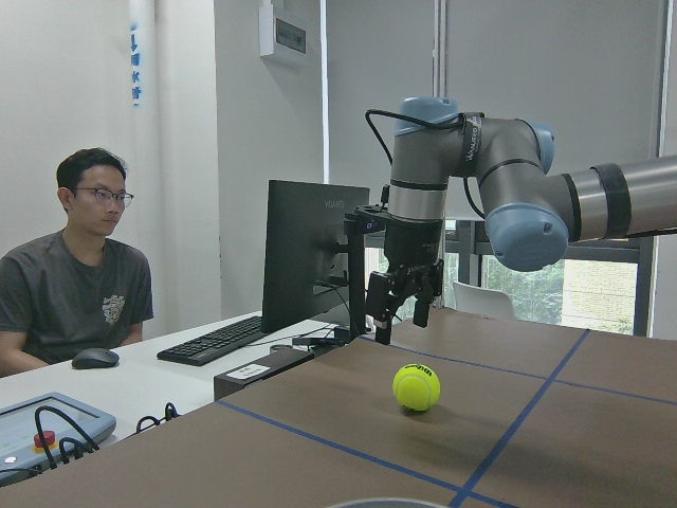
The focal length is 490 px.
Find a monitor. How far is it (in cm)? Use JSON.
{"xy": [307, 256], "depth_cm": 111.8}
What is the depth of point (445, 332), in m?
1.122
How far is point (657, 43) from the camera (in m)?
2.029
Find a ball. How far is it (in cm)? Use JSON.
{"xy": [415, 381], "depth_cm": 69.8}
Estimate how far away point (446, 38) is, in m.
1.289
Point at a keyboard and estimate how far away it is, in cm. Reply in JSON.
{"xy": [209, 346], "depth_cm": 129.0}
